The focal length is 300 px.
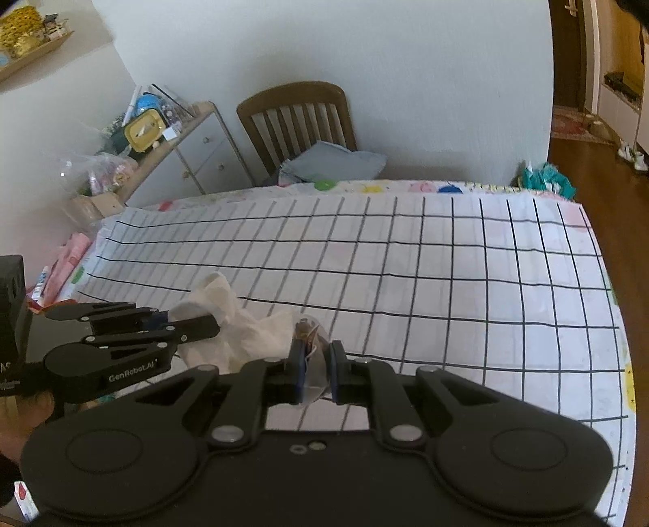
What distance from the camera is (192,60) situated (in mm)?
892

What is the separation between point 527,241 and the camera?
0.29 metres

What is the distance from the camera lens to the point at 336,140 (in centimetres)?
97.3

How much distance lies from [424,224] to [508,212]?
11.7cm

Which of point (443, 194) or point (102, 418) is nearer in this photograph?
point (102, 418)

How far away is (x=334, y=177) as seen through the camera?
0.87 m

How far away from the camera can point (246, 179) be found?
4.255 ft

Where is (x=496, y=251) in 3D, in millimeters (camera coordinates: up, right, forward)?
(29, 200, 299)

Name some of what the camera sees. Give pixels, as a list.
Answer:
- small clear packet (312, 324)

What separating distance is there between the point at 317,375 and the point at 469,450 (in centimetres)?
9.0

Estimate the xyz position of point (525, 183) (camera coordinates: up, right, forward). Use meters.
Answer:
(0.350, 0.781, 0.906)

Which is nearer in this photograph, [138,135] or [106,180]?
[106,180]

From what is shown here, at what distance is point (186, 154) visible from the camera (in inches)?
37.19

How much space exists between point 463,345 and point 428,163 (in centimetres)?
100.8

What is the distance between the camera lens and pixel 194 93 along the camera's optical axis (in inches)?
40.11

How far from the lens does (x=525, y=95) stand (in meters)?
0.72

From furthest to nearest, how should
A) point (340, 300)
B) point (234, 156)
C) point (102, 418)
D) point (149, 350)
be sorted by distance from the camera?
point (234, 156), point (340, 300), point (149, 350), point (102, 418)

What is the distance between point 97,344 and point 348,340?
8.80 inches
